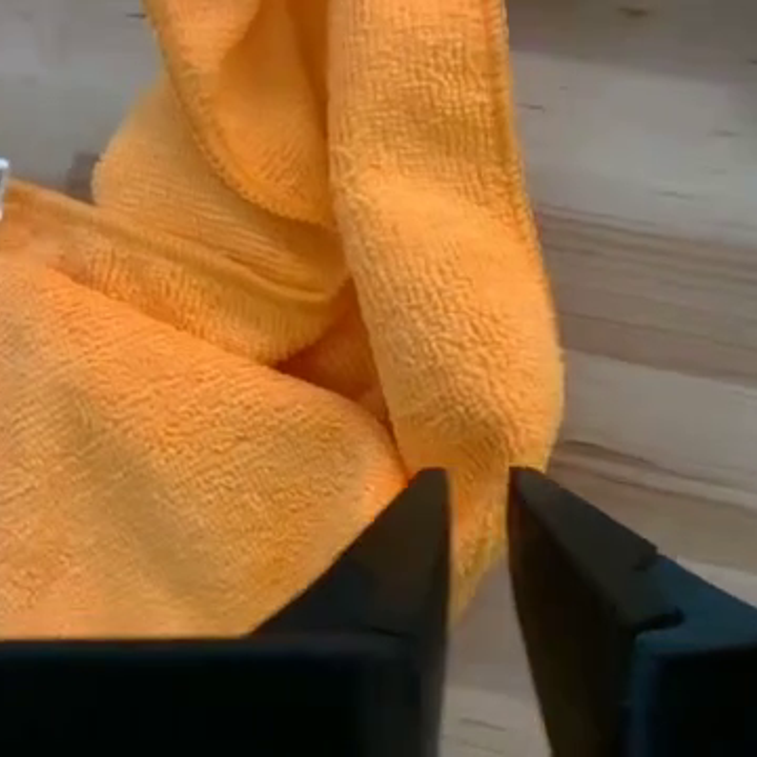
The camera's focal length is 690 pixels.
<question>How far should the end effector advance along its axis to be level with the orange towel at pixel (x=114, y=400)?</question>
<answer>44 millimeters.</answer>
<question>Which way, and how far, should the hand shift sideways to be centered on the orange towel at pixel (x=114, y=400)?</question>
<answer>Left by 78 millimeters.</answer>
